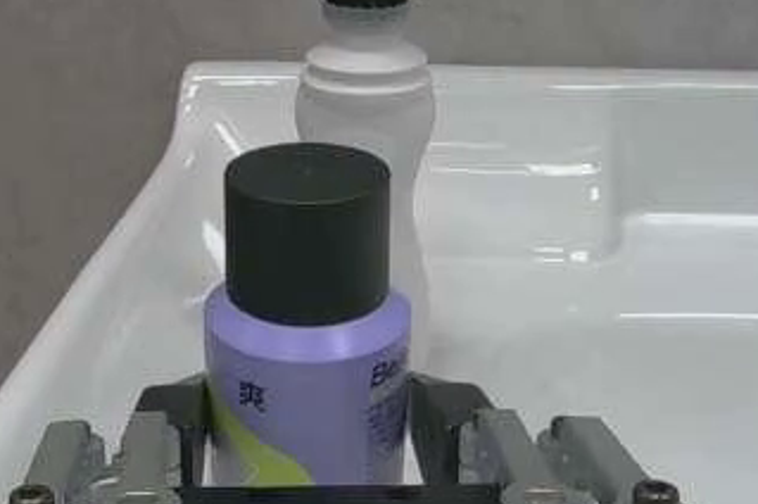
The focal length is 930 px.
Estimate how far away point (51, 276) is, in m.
0.554
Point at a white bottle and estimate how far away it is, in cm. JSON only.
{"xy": [367, 84], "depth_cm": 26.9}
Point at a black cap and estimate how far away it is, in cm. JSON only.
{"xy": [310, 203], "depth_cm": 17.3}
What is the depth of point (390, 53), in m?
0.272
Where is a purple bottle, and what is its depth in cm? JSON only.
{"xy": [310, 326], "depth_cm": 18.0}
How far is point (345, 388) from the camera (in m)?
0.181
